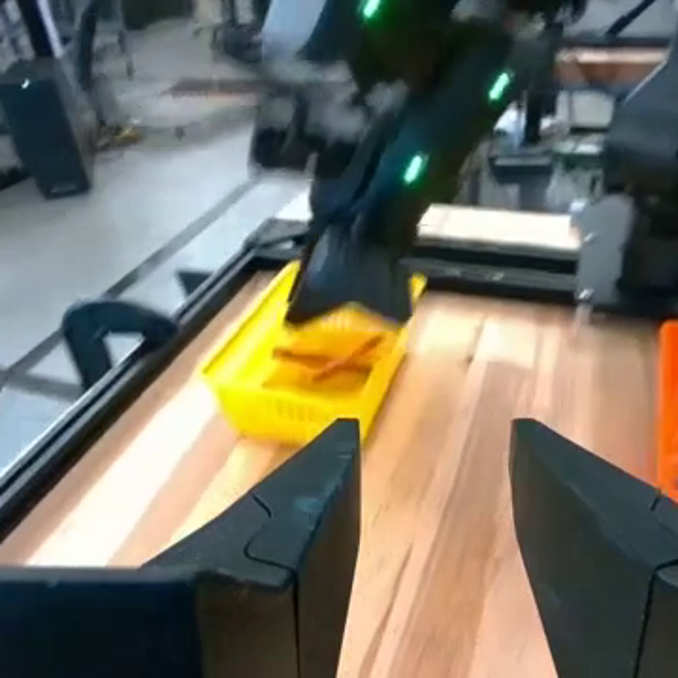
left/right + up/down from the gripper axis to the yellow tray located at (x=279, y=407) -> left by 3.0 in and down by 4.4 in
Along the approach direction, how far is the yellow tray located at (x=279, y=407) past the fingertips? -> 9.6 in
